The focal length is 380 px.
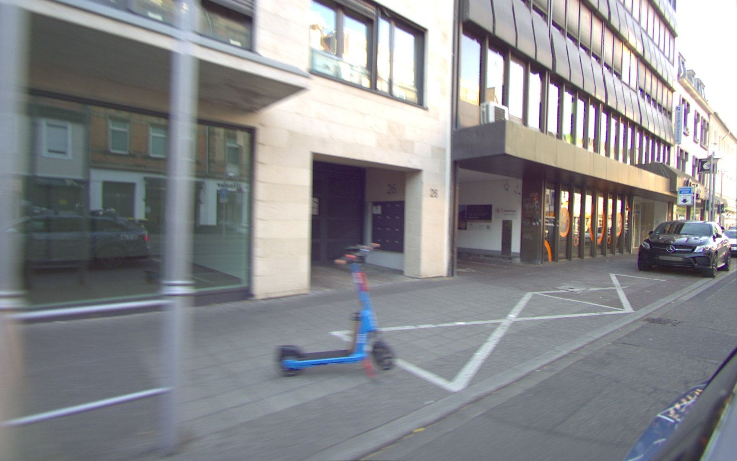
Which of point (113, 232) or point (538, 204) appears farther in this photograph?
point (538, 204)

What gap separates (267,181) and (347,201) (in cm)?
589

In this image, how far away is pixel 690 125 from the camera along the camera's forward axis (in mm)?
26774

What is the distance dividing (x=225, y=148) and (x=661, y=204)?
28360mm

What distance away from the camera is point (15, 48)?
1.93 m

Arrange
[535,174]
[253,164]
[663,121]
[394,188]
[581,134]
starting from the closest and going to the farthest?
[253,164] < [394,188] < [535,174] < [581,134] < [663,121]

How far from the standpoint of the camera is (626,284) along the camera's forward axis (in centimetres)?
943

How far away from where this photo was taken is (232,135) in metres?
8.24

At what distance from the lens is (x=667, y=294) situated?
27.6ft

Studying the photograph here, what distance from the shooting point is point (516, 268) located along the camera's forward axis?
465 inches

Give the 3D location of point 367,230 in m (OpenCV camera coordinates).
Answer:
(0.11, 0.14, 11.72)

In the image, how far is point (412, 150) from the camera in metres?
8.92

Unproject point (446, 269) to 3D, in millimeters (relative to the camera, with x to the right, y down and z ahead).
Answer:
(2188, 1097, 9977)

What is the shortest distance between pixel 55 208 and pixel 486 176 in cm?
1348

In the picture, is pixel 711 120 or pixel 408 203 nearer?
pixel 408 203

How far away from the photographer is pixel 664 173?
58.4 ft

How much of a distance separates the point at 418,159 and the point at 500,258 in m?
6.96

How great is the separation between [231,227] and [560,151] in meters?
8.80

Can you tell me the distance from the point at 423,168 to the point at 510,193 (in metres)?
6.46

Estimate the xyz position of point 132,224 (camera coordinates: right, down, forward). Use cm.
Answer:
(-689, -4, 1137)

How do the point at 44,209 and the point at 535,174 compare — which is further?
the point at 535,174

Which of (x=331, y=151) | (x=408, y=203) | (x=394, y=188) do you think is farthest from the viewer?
(x=394, y=188)

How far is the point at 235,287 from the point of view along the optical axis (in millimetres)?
6409
